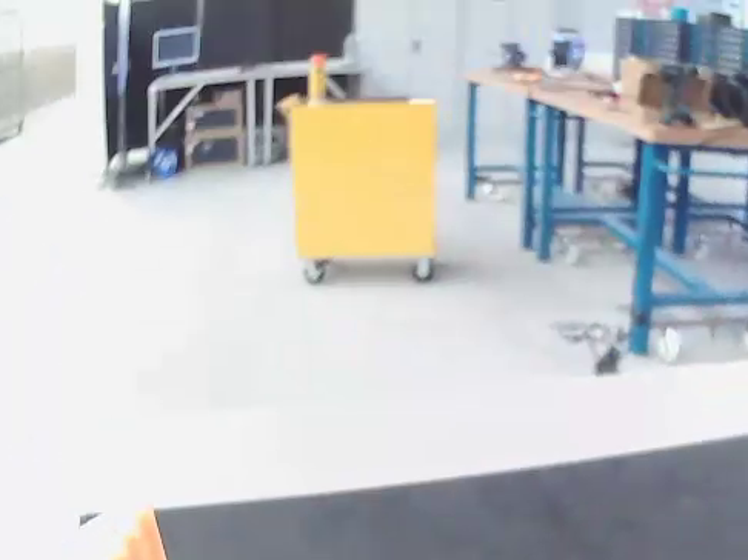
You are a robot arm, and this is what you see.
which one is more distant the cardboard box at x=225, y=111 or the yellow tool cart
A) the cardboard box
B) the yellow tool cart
A) the cardboard box
